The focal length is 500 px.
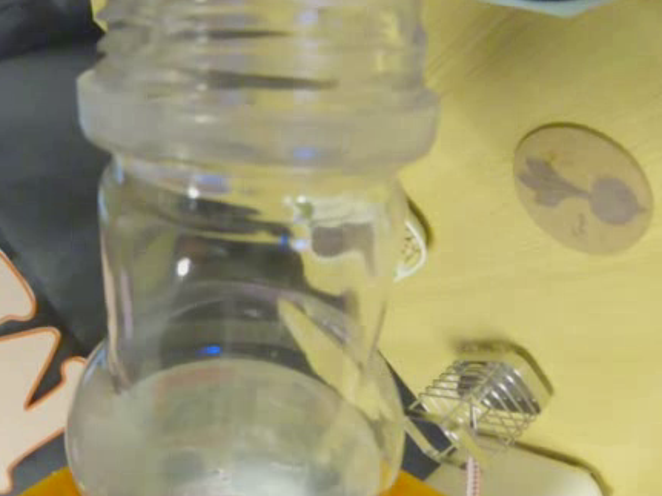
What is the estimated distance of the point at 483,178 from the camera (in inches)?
12.64

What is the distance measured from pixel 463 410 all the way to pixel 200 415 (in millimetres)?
382

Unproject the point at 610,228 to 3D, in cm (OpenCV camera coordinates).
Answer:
(16.6, -1.4, 26.4)

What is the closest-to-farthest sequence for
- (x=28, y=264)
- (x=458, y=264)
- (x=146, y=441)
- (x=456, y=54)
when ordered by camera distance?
(x=146, y=441) < (x=456, y=54) < (x=458, y=264) < (x=28, y=264)

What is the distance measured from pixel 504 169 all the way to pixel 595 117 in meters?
0.083

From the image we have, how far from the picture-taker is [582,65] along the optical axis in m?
0.209

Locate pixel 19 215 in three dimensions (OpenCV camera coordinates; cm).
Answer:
(-47.2, -6.1, 66.4)

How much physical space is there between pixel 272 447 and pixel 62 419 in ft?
2.441

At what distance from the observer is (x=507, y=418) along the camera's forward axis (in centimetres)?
41.3

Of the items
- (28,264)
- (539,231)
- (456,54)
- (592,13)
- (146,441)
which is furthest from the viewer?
(28,264)

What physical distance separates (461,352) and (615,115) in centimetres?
34.0

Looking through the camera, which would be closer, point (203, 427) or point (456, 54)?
point (203, 427)

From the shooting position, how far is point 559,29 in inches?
8.02

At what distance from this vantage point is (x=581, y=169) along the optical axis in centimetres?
25.5

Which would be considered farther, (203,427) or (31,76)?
(31,76)

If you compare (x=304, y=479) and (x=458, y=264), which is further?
(x=458, y=264)

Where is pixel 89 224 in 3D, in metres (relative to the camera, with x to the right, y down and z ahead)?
(-0.361, -0.042, 0.698)

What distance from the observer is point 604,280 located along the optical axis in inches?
11.47

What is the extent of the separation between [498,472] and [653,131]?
1.406 ft

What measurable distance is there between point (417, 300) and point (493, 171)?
0.723 ft

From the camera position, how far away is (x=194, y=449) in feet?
0.247

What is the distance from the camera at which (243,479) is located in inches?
3.00

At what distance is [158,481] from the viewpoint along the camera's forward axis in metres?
0.074
